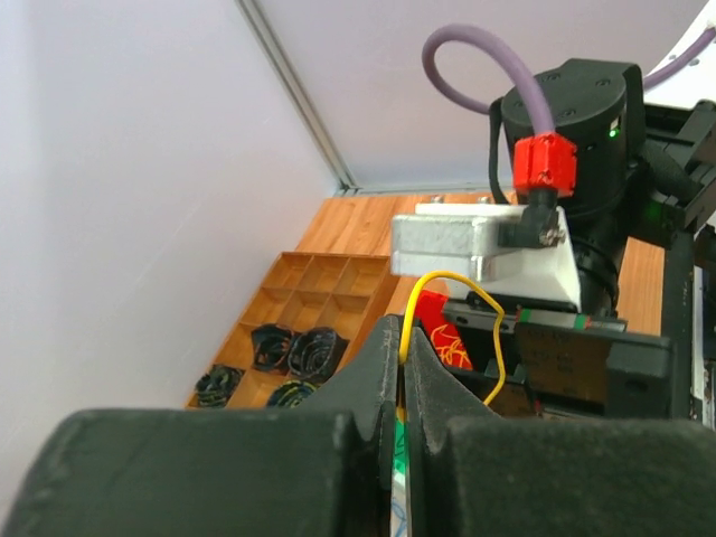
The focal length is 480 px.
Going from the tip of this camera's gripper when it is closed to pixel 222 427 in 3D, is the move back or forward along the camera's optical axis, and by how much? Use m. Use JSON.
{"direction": "back", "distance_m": 0.113}

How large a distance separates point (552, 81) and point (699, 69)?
0.460 feet

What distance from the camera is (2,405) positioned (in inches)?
24.69

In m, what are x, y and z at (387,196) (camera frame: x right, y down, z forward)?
(0.066, -0.156, 1.050)

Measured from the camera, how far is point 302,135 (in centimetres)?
106.6

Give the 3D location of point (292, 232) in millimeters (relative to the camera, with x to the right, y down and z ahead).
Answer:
(-137, -77, 1049)

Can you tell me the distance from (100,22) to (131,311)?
1.345ft

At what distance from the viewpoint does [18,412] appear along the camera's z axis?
2.102 feet

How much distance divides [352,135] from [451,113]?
23.9 cm

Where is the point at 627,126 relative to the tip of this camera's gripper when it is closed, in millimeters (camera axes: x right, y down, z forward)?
(124, -93, 87)

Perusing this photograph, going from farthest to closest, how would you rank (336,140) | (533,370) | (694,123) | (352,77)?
(336,140), (352,77), (694,123), (533,370)

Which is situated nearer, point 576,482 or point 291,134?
point 576,482

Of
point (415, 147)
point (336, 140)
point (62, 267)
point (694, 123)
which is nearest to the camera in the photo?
point (694, 123)

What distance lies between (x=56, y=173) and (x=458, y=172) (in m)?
0.714

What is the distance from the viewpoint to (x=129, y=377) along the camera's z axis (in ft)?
2.490

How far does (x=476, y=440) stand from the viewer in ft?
0.109

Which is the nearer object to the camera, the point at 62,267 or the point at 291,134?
the point at 62,267

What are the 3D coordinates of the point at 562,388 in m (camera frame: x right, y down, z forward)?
(0.093, 0.055, 0.210)

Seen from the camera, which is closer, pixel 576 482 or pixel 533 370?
pixel 576 482

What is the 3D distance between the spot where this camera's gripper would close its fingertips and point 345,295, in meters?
0.701

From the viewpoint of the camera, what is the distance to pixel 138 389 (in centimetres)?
77.1

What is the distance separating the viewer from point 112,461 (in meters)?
0.034

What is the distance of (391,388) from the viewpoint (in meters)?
0.094

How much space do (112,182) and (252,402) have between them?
0.392 m

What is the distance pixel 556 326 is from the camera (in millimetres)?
190

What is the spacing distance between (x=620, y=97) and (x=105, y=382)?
2.463ft

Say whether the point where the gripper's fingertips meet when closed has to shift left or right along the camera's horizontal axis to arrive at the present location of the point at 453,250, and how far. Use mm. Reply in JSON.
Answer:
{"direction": "right", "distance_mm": 20}
